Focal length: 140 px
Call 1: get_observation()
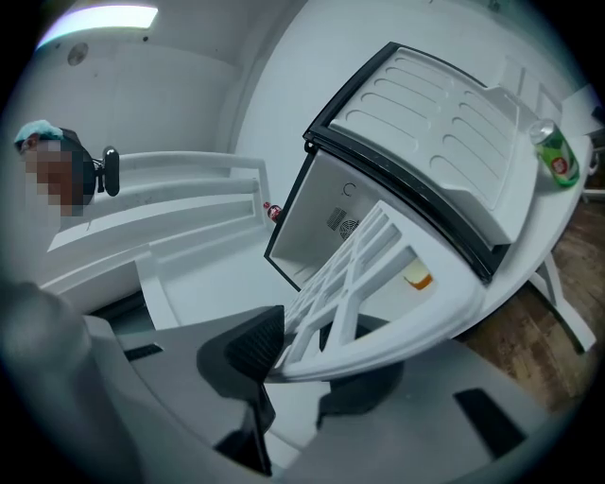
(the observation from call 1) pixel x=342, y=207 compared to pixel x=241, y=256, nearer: pixel x=342, y=207
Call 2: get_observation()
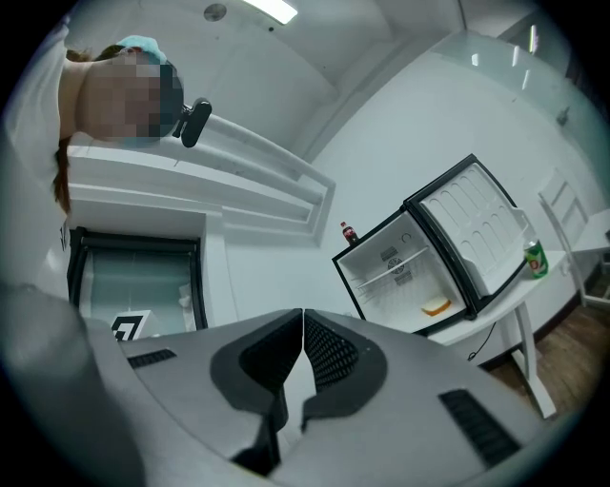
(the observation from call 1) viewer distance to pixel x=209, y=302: 67.2 cm
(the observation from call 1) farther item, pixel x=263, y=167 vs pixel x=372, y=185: pixel x=263, y=167
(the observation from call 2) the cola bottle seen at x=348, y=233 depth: 73.4 cm
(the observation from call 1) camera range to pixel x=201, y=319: 59.5 cm
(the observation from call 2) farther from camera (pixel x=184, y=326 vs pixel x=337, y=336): pixel x=184, y=326
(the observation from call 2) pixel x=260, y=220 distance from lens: 119.0 cm
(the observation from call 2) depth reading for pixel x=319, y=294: 110.7 cm
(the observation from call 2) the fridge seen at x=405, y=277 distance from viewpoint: 62.8 cm
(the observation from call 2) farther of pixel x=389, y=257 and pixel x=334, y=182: pixel x=334, y=182
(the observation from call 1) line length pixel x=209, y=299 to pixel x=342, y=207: 83.0 cm
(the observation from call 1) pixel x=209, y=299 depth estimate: 68.6 cm
